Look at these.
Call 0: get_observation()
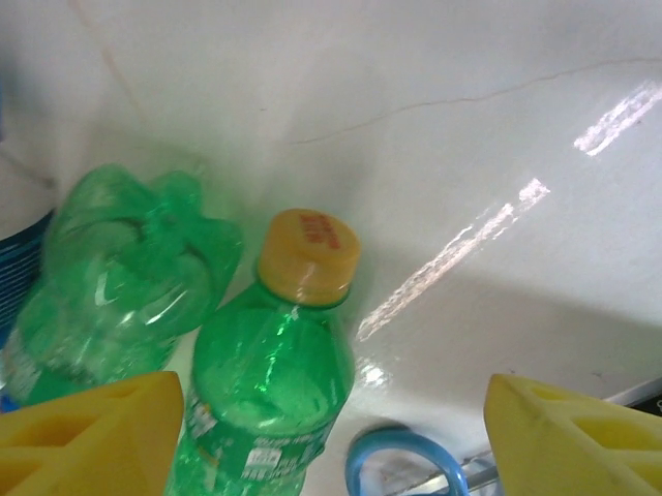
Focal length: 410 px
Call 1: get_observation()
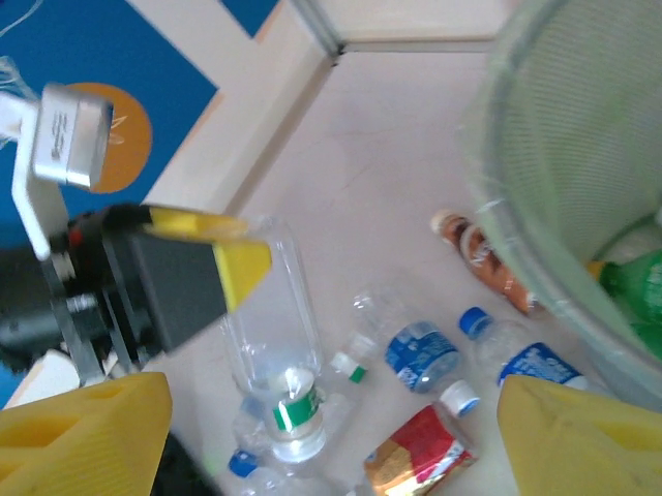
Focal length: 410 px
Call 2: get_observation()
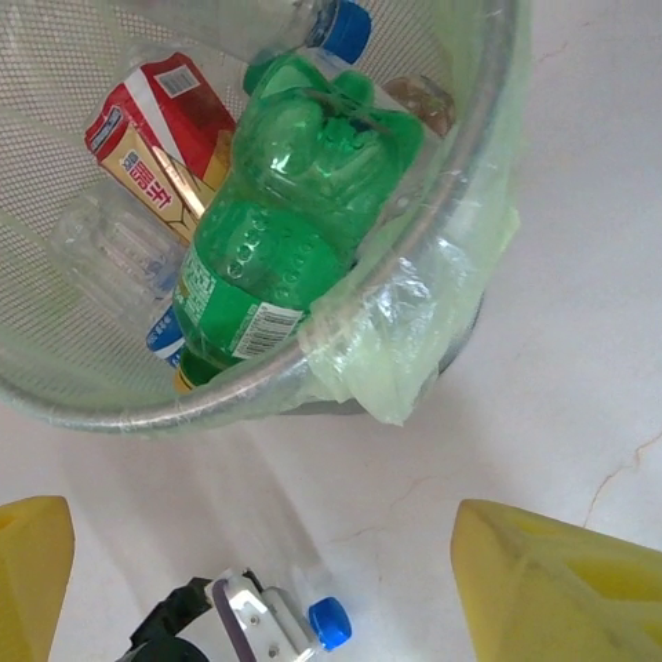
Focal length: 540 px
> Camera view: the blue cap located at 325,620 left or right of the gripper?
Right.
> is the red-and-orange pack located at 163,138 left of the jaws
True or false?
True.
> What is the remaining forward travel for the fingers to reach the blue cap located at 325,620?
Roughly 17.2 cm.
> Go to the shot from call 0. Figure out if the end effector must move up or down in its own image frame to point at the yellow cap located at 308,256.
Up.
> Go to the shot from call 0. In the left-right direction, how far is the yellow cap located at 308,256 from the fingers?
Left: 0.7 cm.
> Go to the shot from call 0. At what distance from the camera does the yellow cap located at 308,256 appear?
Roughly 11.6 cm.
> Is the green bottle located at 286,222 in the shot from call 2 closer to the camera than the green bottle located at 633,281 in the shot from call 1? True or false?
True.
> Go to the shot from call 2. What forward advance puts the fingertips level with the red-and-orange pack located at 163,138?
Roughly 18.1 cm.
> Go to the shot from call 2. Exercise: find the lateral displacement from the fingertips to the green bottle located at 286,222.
Right: 0.8 cm.
